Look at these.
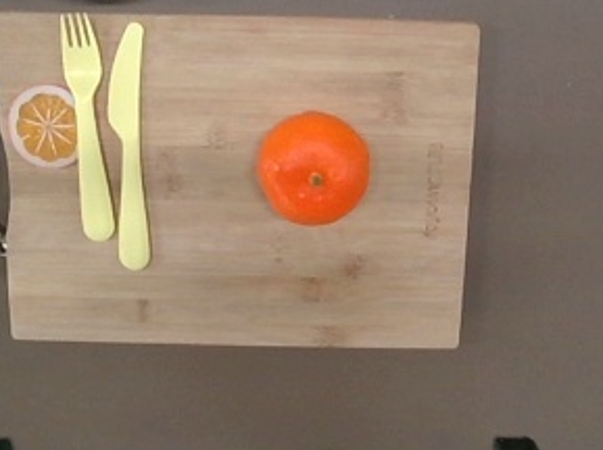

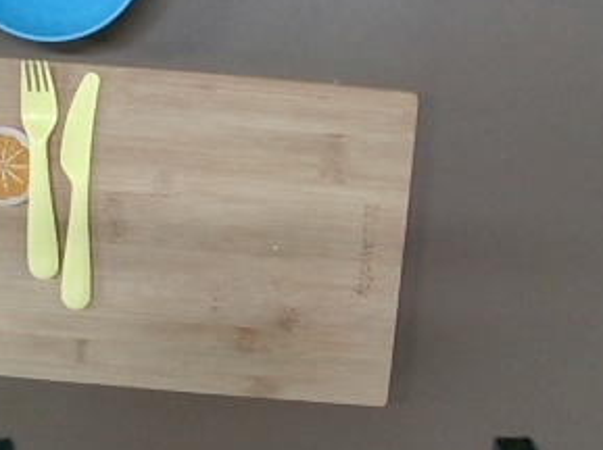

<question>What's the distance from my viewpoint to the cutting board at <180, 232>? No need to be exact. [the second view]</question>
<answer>The cutting board at <180, 232> lies at roughly 60 cm from the camera.</answer>
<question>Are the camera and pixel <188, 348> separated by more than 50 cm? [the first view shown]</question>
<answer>yep</answer>
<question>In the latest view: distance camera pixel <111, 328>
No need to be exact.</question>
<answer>The z-distance from the camera to pixel <111, 328> is 61 cm.</answer>
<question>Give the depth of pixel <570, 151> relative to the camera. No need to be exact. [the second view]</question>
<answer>The z-distance from the camera to pixel <570, 151> is 60 cm.</answer>
